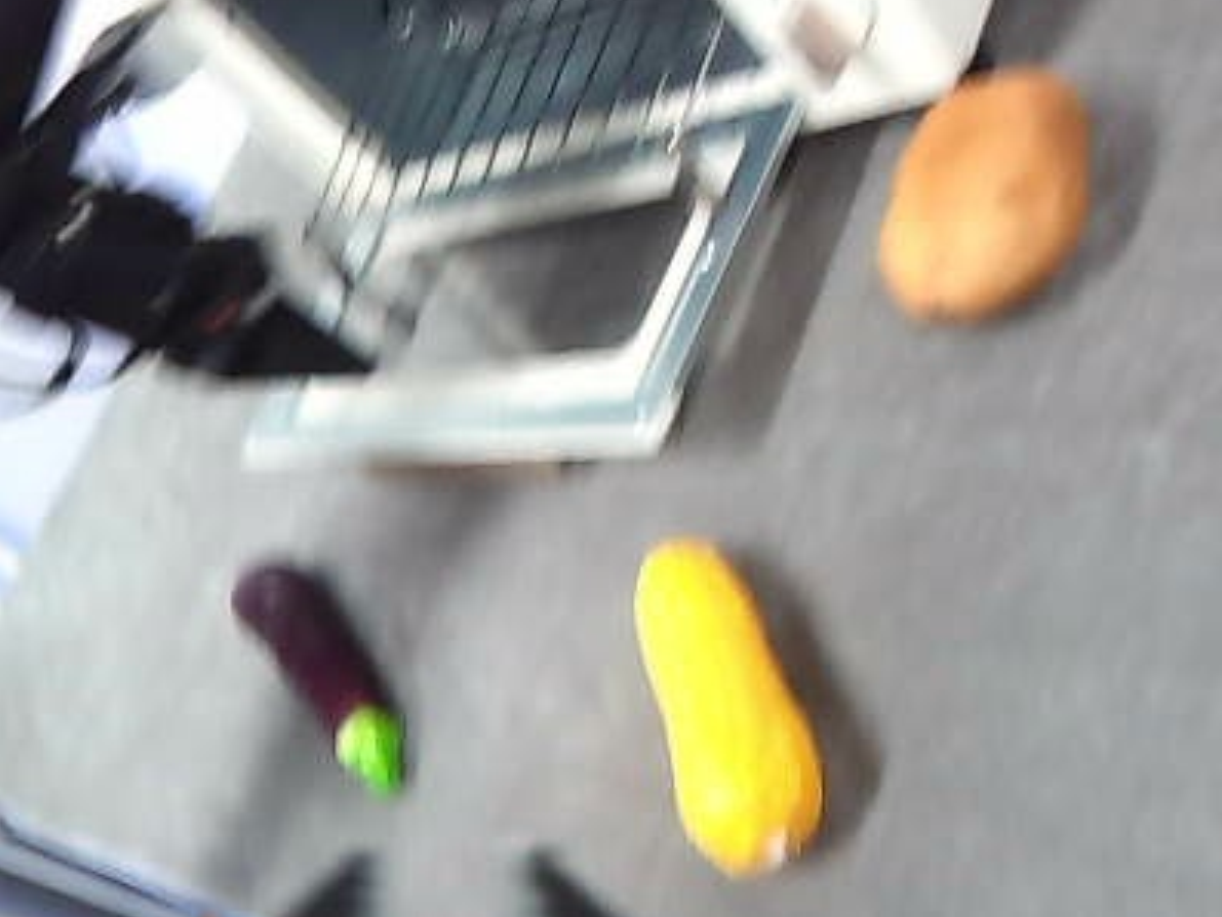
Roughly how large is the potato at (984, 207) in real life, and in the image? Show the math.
True size ≈ 8.5 cm
Opposite edges: (984, 75), (984, 321)
Size in pixels = 321 - 75 = 246 px
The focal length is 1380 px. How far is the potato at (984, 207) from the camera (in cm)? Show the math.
Depth = focal length · true size / size in pixels = 1380 · 8.5 / 246 = 47.7 cm
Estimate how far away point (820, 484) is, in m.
0.52
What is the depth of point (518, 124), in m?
0.67
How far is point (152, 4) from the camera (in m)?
0.67
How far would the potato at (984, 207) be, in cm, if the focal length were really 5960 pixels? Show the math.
Depth = focal length · true size / size in pixels = 5960 · 8.5 / 246 = 205.9 cm
